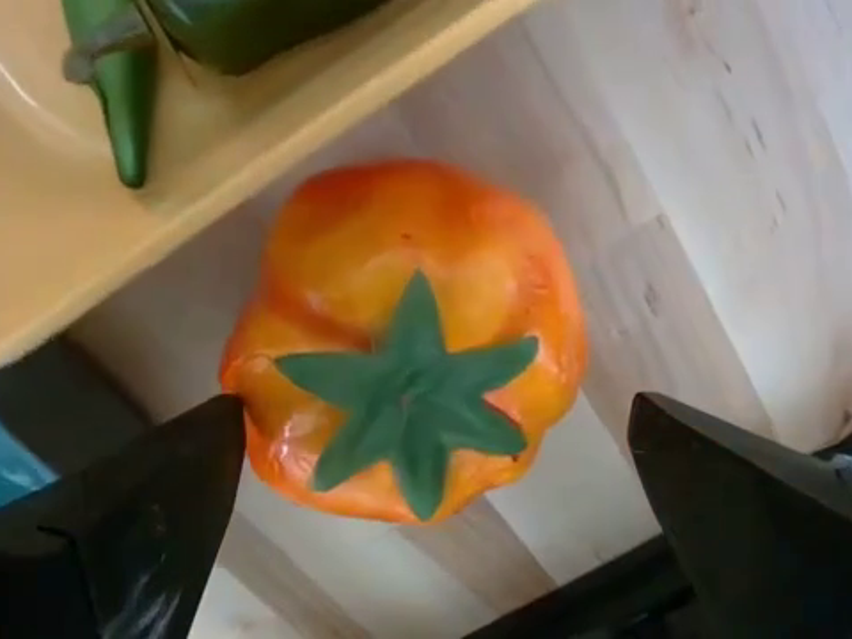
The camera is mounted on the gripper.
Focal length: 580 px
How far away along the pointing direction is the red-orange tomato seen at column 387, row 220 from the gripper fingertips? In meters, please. 0.006m
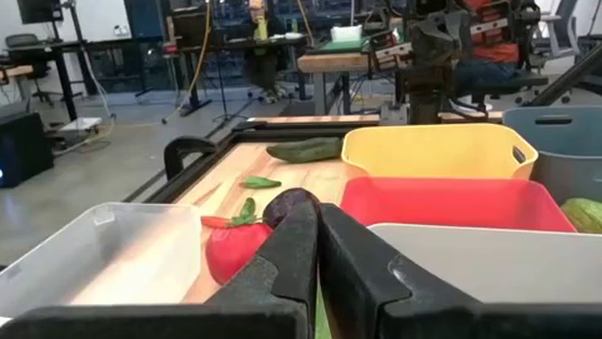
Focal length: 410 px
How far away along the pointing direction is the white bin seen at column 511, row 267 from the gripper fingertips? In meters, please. 0.150m
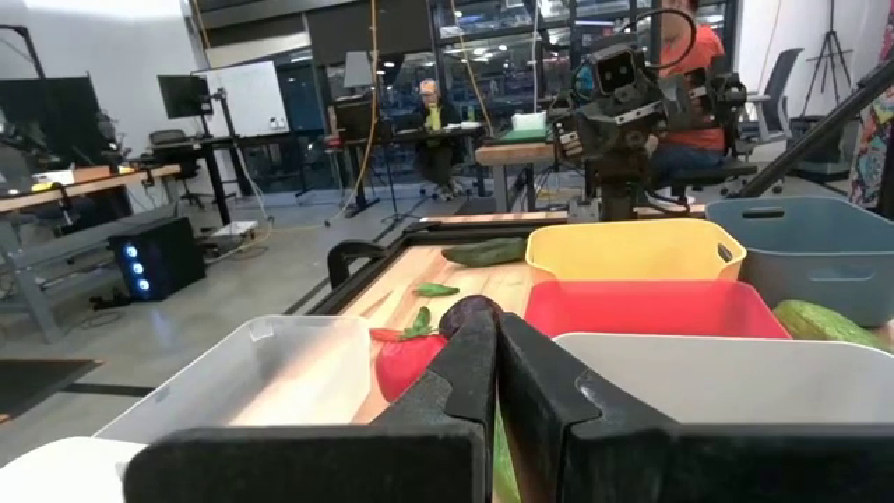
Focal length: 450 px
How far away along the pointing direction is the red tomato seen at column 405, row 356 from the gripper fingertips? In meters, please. 0.211m
